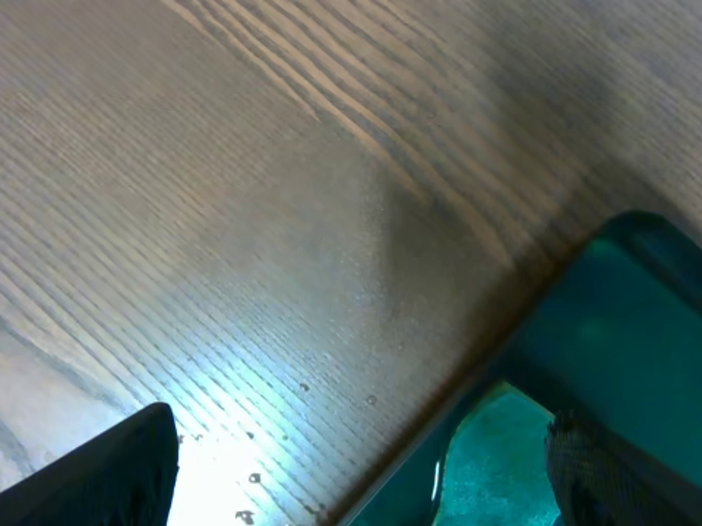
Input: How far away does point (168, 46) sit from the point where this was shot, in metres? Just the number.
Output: 0.267
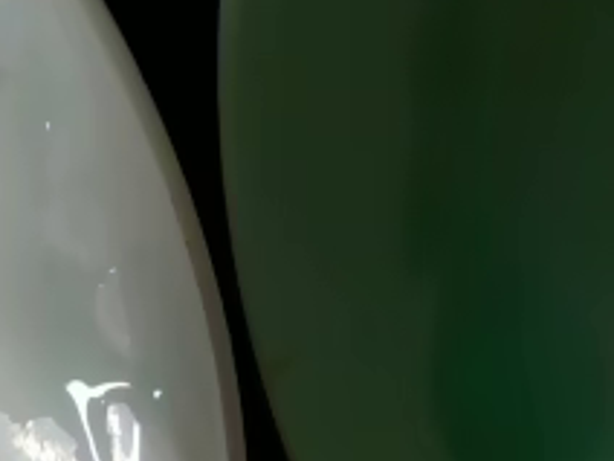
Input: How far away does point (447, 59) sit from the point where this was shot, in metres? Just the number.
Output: 0.079
